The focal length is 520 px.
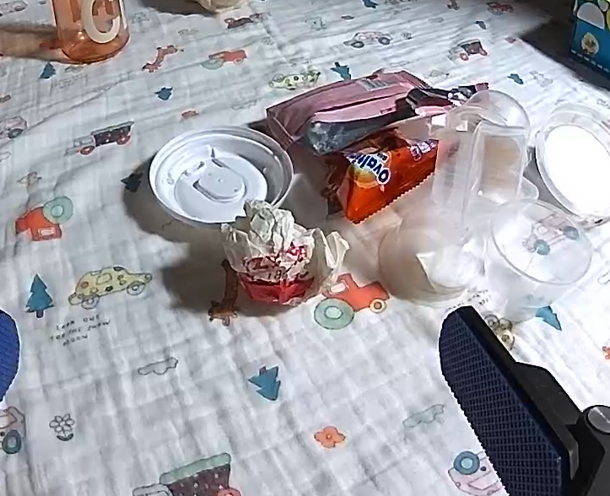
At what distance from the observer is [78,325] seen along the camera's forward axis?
0.277 m

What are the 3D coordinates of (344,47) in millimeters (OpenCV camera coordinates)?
(44, -198, 493)

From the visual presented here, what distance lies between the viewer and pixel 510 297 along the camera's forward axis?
0.305 metres

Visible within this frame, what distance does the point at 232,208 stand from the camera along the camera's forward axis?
338mm

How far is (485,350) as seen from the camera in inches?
3.93

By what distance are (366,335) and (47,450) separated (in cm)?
18.0

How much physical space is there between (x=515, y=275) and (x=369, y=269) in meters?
0.097

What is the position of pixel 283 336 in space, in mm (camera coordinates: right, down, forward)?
(-11, 49, 285)

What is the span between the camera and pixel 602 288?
1.000 feet

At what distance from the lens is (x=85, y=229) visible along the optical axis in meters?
0.324

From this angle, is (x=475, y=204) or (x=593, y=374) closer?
(x=593, y=374)

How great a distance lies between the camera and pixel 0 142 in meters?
0.375

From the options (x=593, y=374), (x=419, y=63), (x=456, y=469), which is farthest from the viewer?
(x=419, y=63)

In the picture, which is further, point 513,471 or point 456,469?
point 456,469

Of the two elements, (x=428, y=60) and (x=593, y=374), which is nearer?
(x=593, y=374)

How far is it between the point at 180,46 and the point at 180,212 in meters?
0.248

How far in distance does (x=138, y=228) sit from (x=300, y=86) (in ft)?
0.665

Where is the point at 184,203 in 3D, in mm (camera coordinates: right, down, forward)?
(-81, -29, 341)

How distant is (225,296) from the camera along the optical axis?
0.978ft

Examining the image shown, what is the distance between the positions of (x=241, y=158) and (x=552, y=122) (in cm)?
28.3

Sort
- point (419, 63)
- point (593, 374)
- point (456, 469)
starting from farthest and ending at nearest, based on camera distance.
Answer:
point (419, 63)
point (593, 374)
point (456, 469)

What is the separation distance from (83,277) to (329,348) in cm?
15.3

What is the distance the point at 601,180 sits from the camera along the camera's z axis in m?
0.361
